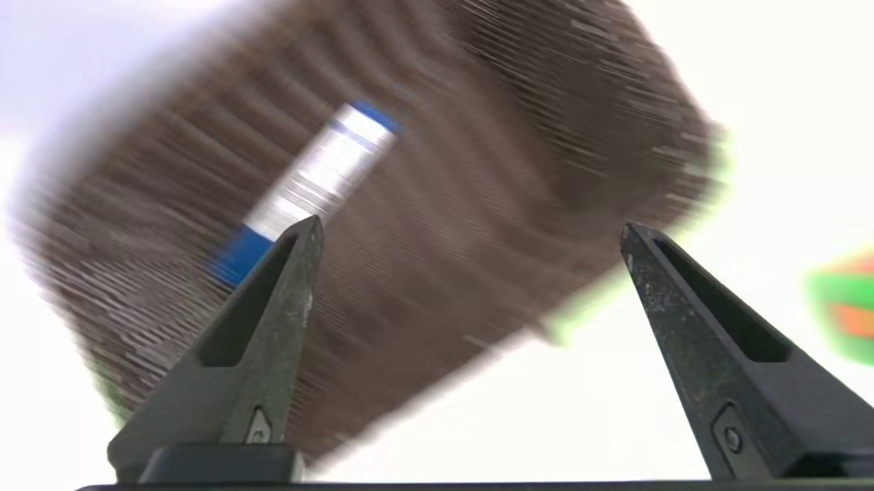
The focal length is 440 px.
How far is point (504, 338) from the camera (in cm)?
27.8
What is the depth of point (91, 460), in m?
0.316
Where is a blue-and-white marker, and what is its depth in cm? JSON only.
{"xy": [329, 169], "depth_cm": 28.9}
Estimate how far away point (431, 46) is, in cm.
28.3
